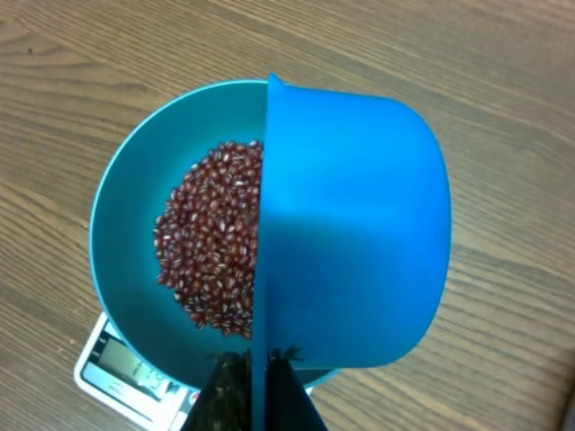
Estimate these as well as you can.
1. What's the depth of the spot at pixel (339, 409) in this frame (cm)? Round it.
It's roughly 30 cm from the lens.
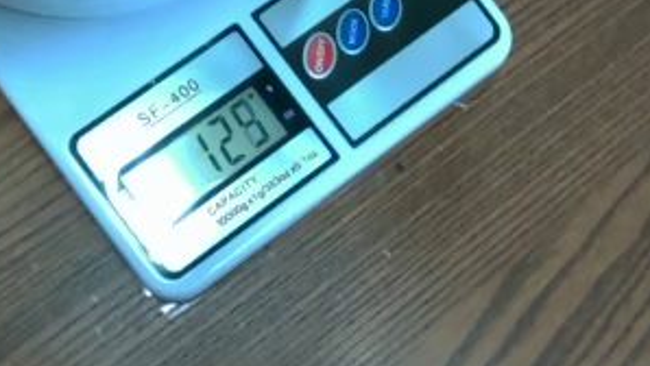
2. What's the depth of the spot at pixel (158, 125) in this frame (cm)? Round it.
It's roughly 22 cm from the lens.
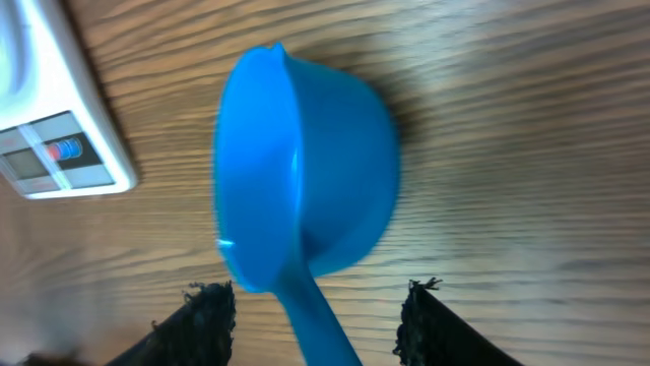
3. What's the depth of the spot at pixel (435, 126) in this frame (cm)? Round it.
It's roughly 14 cm from the lens.
